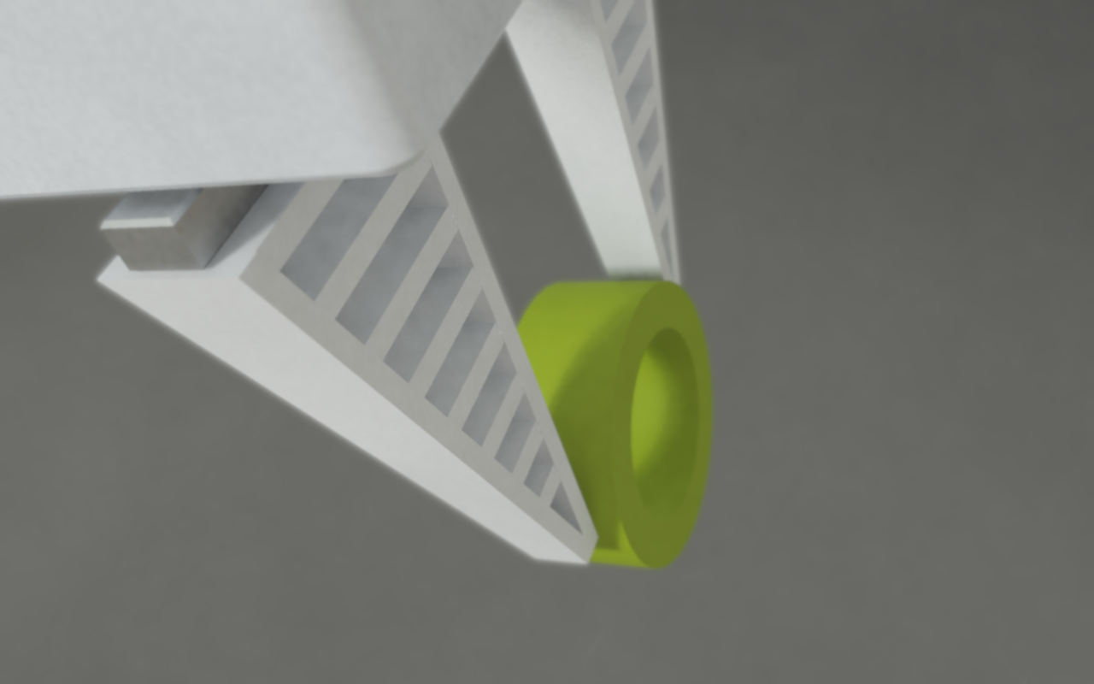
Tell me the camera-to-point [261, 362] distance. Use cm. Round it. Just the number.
12
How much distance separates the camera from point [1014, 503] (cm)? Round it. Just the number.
43
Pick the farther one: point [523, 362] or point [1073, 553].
point [1073, 553]
